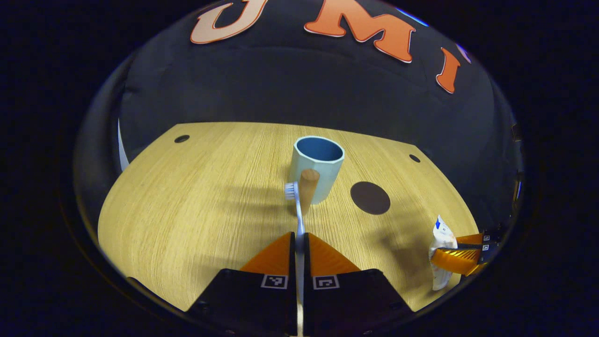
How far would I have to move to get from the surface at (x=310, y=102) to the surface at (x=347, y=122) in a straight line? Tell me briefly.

Looks like 17.6 centimeters.

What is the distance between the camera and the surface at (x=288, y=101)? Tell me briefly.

Somewhere near 45.1 centimeters.

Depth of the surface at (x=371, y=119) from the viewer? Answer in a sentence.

I'd estimate 50.9 centimeters.

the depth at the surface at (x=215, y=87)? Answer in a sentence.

The depth is 36.9 centimeters.

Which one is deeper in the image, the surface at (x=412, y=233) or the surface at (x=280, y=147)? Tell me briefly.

The surface at (x=280, y=147).

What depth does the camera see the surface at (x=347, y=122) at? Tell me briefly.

Estimated at 53.5 centimeters.

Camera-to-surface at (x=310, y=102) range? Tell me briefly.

45.9 centimeters from the camera.

